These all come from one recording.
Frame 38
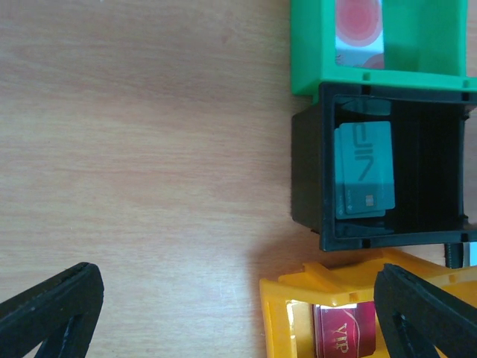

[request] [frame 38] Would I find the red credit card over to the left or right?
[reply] right
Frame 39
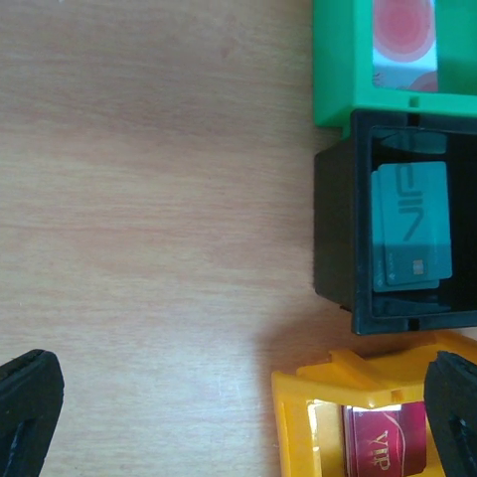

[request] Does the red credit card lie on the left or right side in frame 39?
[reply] right
